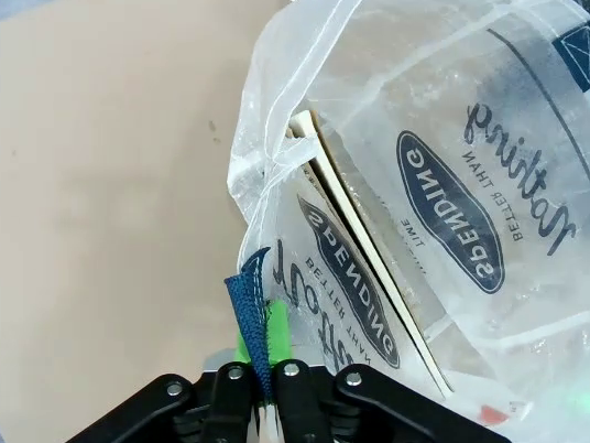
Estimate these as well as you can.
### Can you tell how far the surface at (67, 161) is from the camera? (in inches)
12.5 in

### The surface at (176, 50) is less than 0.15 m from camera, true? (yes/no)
no

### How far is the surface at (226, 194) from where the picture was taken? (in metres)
0.346 m

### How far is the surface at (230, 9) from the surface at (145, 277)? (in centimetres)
26.0 cm

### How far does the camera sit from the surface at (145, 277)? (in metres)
0.335 m

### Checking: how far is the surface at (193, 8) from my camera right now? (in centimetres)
33.1 cm

